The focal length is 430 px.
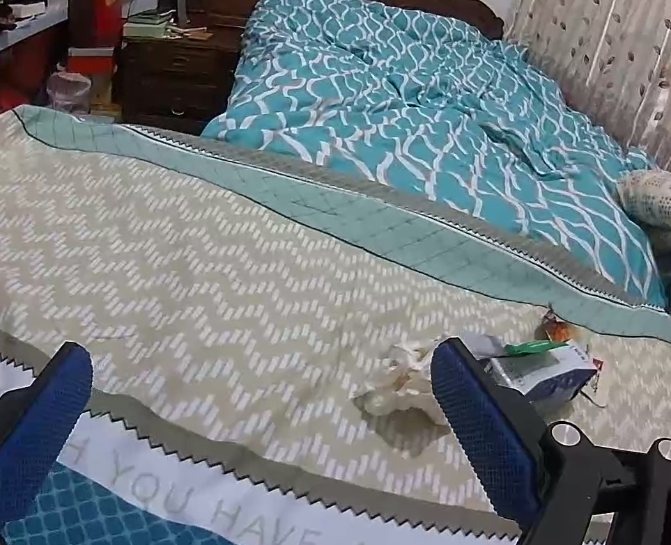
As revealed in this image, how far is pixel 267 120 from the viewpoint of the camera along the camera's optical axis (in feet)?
2.244

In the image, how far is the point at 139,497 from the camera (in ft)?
0.660

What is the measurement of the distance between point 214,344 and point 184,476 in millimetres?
108

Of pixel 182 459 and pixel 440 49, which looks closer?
pixel 182 459

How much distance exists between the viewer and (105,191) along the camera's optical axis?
403 millimetres

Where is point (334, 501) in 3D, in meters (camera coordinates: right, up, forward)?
(0.004, -0.144, 0.242)

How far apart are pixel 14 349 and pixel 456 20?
2.270m

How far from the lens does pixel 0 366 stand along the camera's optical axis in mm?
222

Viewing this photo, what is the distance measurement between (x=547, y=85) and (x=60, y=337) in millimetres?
2039

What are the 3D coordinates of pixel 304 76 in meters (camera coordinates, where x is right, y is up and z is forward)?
(-0.063, 0.468, 0.945)

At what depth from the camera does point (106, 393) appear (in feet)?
0.795

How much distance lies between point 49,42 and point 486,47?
6.926 feet

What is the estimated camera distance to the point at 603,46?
1.408m

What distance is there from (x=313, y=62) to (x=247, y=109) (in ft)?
1.360

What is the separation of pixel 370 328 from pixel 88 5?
1.770 m

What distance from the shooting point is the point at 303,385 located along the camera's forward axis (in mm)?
302

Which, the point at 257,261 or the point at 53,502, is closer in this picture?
the point at 53,502

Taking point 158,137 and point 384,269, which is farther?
point 158,137

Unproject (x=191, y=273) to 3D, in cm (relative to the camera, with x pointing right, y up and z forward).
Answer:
(-12.3, -0.2, 35.4)

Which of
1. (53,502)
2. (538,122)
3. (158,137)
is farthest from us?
(538,122)

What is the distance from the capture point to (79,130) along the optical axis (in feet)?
1.554

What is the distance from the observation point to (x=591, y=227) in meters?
0.704

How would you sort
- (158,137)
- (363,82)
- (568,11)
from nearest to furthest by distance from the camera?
(158,137), (363,82), (568,11)
